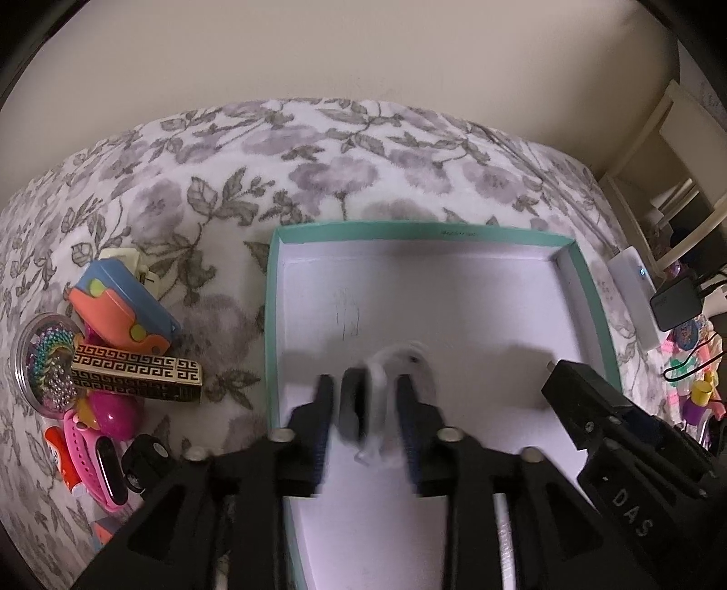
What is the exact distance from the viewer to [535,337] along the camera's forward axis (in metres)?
0.172

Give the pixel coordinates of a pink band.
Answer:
[100, 463]

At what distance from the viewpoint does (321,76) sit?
0.243m

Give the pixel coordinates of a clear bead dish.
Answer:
[46,363]

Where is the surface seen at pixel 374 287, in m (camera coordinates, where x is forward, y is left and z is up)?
(0.171, -0.007, 0.015)

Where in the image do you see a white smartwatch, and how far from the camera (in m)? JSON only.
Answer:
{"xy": [380, 377], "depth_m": 0.108}

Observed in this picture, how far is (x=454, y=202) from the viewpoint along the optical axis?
0.212 m

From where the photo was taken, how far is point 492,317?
0.173 meters

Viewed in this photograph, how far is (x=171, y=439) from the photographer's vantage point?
0.406 ft

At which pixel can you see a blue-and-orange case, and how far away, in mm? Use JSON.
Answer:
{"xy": [123, 309], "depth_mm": 112}

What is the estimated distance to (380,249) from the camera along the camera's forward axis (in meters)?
0.174

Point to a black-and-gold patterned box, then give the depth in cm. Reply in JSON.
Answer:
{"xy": [136, 372], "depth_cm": 10.6}

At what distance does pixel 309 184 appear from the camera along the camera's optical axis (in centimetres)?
20.1

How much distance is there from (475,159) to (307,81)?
8.63 inches

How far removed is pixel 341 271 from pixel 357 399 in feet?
0.280

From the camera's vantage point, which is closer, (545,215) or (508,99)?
(545,215)

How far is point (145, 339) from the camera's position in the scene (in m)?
0.123

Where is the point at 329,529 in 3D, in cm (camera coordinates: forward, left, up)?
(11.6, 1.8, -11.6)

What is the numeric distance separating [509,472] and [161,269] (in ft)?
0.731

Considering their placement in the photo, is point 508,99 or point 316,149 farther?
point 508,99

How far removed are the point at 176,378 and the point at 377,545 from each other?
14.1 cm

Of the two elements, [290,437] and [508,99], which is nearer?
[290,437]
